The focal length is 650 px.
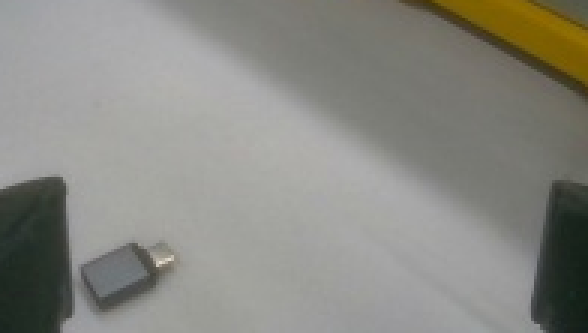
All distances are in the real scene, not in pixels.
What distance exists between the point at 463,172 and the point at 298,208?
0.065 metres

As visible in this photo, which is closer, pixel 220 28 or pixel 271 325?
pixel 271 325

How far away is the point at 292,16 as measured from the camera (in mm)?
295

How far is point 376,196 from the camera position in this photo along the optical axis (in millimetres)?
229

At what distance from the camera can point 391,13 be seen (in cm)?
30.6

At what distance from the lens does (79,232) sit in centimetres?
20.2

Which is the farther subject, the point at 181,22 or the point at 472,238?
the point at 181,22

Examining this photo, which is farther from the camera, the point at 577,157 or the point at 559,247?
the point at 577,157

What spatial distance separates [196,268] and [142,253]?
17mm

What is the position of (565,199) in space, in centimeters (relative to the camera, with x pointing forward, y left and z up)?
(9.1, -3.6, -0.4)

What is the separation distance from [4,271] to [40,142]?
0.541ft

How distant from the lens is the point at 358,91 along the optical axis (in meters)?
0.266

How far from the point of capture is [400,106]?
0.264m

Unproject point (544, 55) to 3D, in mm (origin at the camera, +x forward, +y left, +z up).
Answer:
(279, -103, 46)

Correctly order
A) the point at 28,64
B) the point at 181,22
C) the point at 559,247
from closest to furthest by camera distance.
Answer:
the point at 559,247, the point at 28,64, the point at 181,22

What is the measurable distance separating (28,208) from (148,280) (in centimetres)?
11.3

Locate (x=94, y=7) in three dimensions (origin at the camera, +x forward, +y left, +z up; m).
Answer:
(0.280, 0.088, 0.070)

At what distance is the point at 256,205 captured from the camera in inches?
8.62

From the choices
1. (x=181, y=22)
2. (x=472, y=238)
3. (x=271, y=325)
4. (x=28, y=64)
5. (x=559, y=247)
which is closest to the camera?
(x=559, y=247)

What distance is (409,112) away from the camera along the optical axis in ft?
0.859

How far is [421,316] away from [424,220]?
0.038m

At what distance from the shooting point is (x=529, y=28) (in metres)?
0.277

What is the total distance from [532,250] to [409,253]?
0.043m
